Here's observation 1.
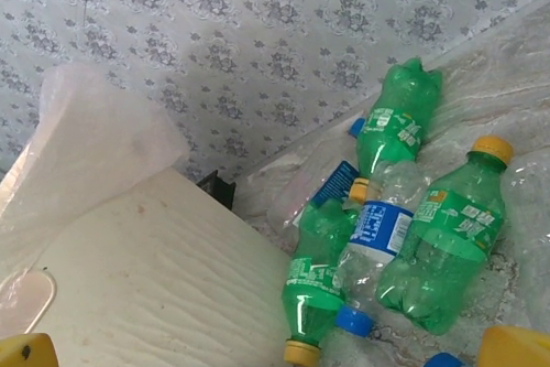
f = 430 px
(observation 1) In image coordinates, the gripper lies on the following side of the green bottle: left.
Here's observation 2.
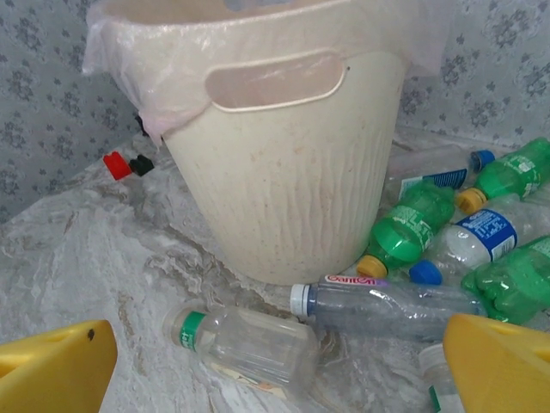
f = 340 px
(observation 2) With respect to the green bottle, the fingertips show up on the left side of the frame.
